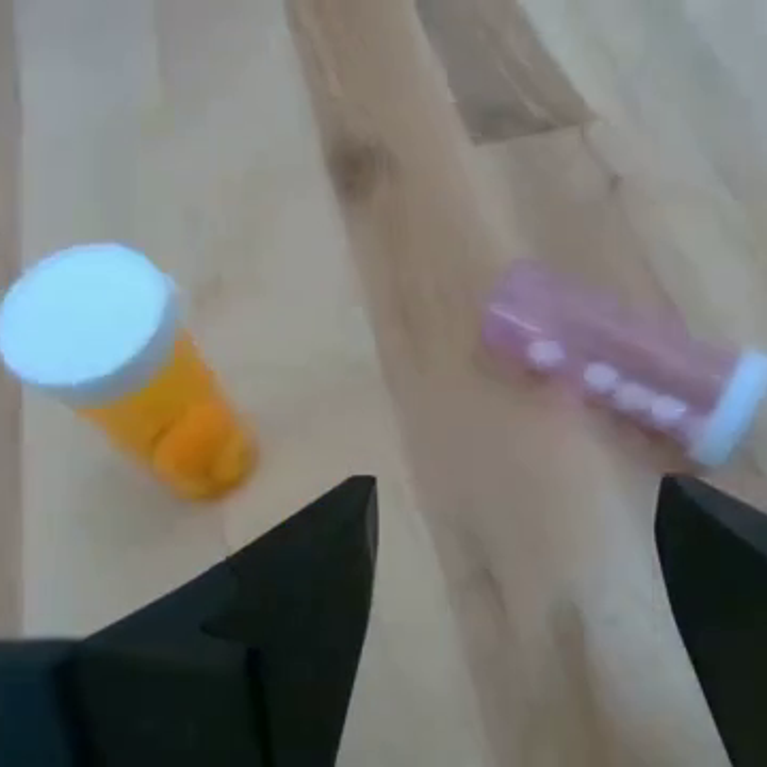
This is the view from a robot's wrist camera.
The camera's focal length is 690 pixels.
From the wrist camera's view, which side of the orange bottle at (94, 344) faces away from the gripper: left or right?
left
If someone who confuses left with right were asked to point at the object on the right here, which would they point at, the orange bottle at (94, 344) or the pink bottle at (687, 384)?
the orange bottle
For an observer way out past the orange bottle at (94, 344) and the pink bottle at (687, 384), facing the camera, which would be the background object, the orange bottle at (94, 344) or the pink bottle at (687, 384)?
the orange bottle
If this photo were placed immediately to the right of another photo, would the pink bottle at (687, 384) be closer to the join than to this photo's outer edge?
no
Suppose the orange bottle at (94, 344) and the pink bottle at (687, 384) were aligned directly in front of the lens, one behind the other. Which would hide the other, the pink bottle at (687, 384) or the orange bottle at (94, 344)?
the orange bottle
